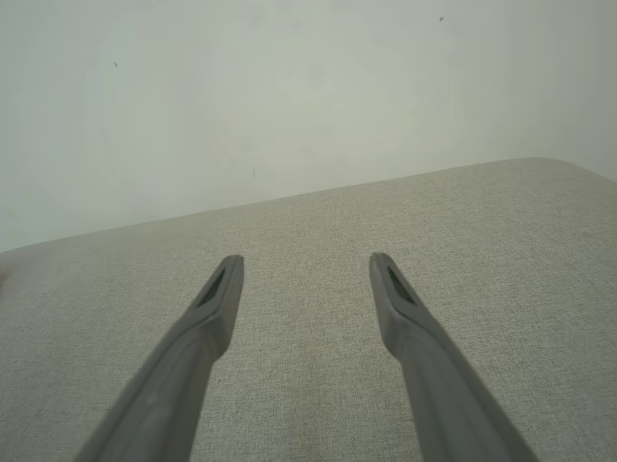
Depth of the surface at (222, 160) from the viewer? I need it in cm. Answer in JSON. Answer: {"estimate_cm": 65.5}
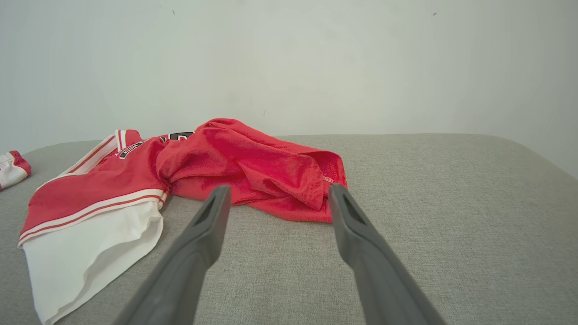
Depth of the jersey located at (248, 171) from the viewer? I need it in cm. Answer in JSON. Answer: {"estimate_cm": 26.6}
